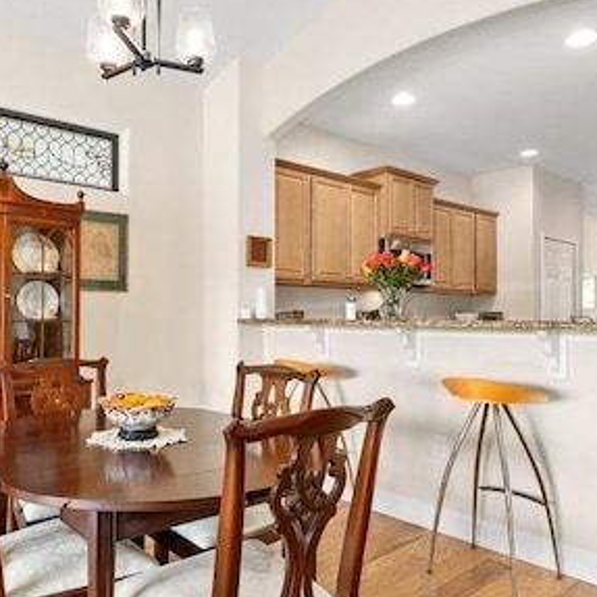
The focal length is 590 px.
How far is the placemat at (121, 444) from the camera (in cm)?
186.6
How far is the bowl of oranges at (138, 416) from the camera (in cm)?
189.2
